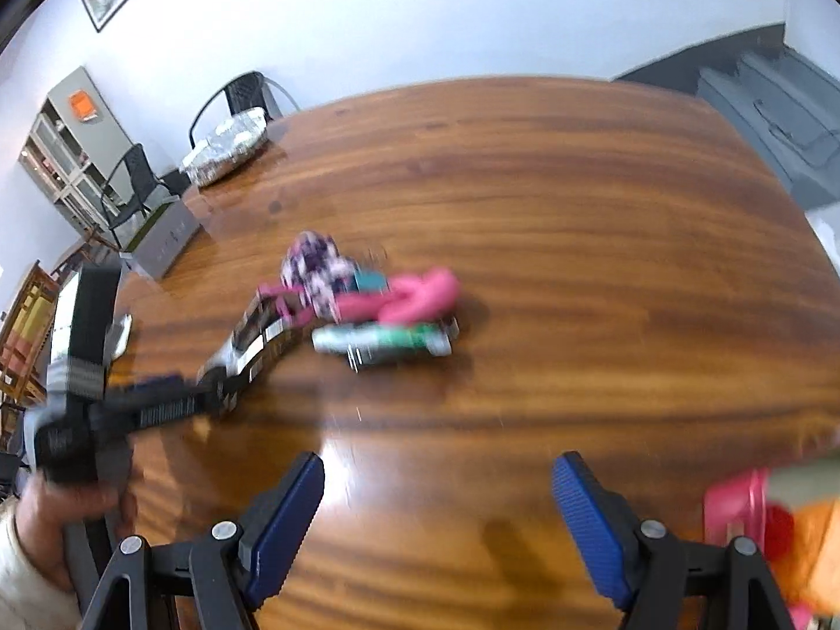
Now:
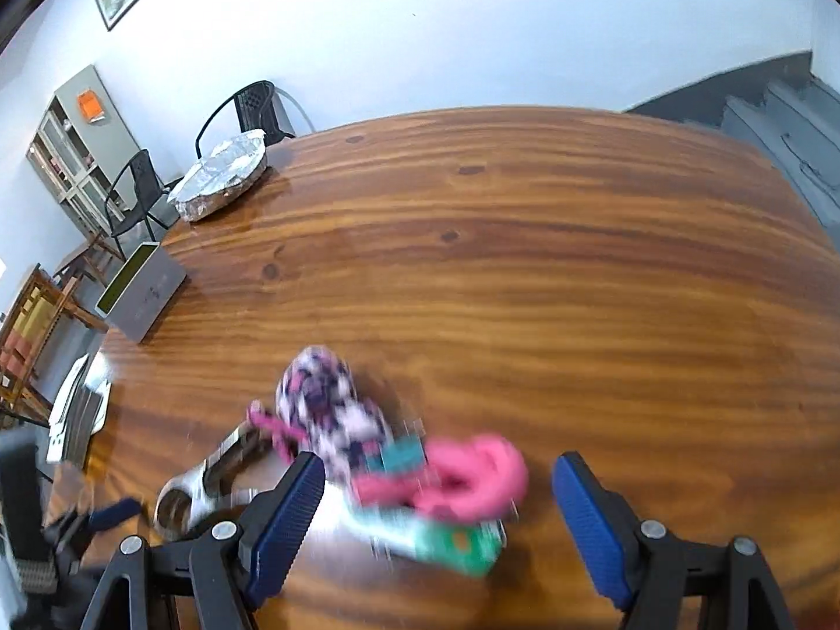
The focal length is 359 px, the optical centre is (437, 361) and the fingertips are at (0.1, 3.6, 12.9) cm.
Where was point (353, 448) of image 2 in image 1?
[336, 281]
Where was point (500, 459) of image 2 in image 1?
[438, 278]
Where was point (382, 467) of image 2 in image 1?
[356, 287]
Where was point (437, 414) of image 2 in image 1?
[401, 268]
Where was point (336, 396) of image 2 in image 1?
[326, 254]
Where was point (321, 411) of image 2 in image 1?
[314, 264]
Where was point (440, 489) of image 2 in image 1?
[397, 303]
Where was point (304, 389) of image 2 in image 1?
[304, 252]
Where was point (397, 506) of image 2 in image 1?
[366, 321]
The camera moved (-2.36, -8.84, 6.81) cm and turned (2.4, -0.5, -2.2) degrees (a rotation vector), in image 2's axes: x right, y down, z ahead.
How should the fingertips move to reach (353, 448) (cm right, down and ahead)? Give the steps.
Match in image 1: (336, 281)
Lens distortion: small
Corrected for the turn = (336, 281) rotated by (-2.4, 0.5, 2.2) degrees = (343, 293)
Disparity in y = 293 - 448 = -155 px
Pixels from centre = 293 - 361 = -68 px
Depth = (focal length * move down - pixels from centre * move ahead) / disparity = (359 * (-8.84) - (-68) * 6.81) / (-155) = (-3173.56 - (-463.08)) / (-155) = -2710.48 / (-155) = 17.5 cm
Right of the camera: about -4.3 cm
Down from the camera: about 4.4 cm
Offset = (right, down, depth) - fingertips = (-4.3, 4.4, 17.5) - (0.1, 3.6, 12.9) = (-4.4, 0.8, 4.6) cm
Is that point where the fingertips would close? no
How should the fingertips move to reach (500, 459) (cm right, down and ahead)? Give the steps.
Match in image 1: (438, 278)
Lens distortion: small
Corrected for the turn = (438, 278) rotated by (-2.4, 0.5, 2.2) degrees = (444, 294)
Disparity in y = 294 - 459 = -165 px
Pixels from centre = 294 - 361 = -67 px
Depth = (focal length * move down - pixels from centre * move ahead) / disparity = (359 * (-8.84) - (-67) * 6.81) / (-165) = (-3173.56 - (-456.27)) / (-165) = -2717.29 / (-165) = 16.5 cm
Right of the camera: about 3.0 cm
Down from the camera: about 4.6 cm
Offset = (right, down, depth) - fingertips = (3.0, 4.6, 16.5) - (0.1, 3.6, 12.9) = (2.9, 1.0, 3.6) cm
Is that point where the fingertips would close? no
